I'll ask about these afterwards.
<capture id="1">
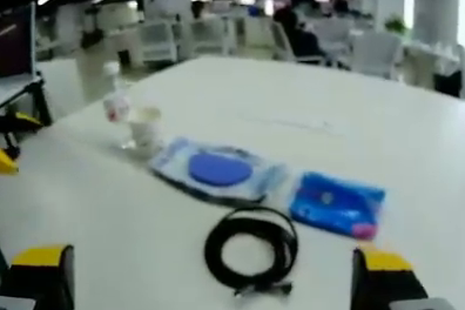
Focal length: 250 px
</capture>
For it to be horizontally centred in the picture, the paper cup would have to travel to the right.
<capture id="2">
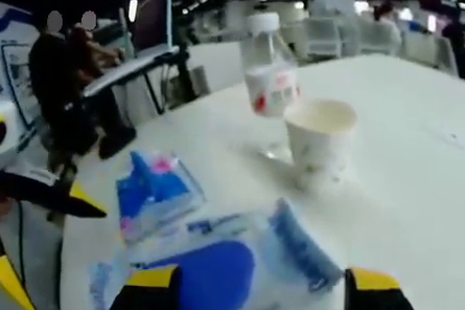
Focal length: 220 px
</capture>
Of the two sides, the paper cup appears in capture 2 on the right.
